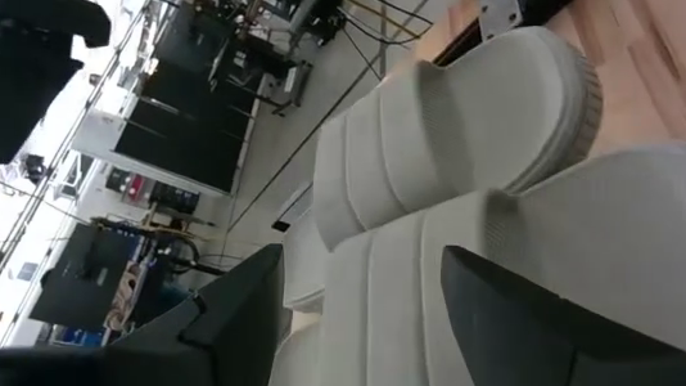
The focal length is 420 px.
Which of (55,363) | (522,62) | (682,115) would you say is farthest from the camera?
(682,115)

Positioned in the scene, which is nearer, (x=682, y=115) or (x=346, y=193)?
(x=346, y=193)

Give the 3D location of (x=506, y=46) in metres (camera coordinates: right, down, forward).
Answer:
(0.071, -0.063, 0.182)

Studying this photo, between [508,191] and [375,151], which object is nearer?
[508,191]

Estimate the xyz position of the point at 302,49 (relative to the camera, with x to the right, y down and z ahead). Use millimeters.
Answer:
(-466, -1635, 4714)

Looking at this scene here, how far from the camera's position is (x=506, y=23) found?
1.406 ft

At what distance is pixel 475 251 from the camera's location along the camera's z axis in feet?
0.419

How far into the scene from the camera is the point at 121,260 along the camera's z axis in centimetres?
283.7

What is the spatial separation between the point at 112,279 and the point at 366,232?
3095 millimetres

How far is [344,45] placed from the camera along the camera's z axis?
147.83 inches

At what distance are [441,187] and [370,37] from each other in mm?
3372

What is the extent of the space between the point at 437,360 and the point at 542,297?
0.054m

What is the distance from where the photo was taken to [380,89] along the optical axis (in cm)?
21.8

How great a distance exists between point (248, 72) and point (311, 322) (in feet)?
15.320

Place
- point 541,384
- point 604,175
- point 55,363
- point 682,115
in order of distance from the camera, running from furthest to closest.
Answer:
1. point 682,115
2. point 604,175
3. point 541,384
4. point 55,363

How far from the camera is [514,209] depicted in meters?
0.144

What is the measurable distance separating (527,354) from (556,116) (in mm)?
106

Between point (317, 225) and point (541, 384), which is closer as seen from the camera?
point (541, 384)

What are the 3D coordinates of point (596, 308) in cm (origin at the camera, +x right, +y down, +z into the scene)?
(7.2, 3.3, 12.1)

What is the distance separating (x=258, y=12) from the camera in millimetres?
4452

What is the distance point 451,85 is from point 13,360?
19.6 centimetres

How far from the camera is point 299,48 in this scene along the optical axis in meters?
4.729

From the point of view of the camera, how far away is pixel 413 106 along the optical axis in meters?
0.189
